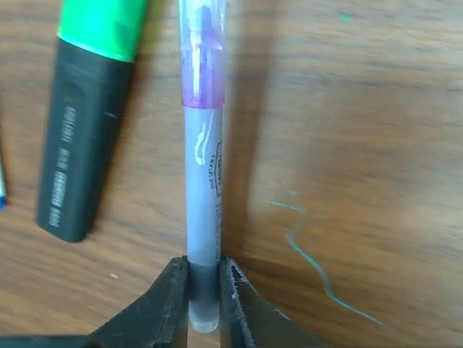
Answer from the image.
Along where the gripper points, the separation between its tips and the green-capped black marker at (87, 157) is 3.0cm.
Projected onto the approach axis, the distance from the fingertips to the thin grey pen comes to 0.7cm.
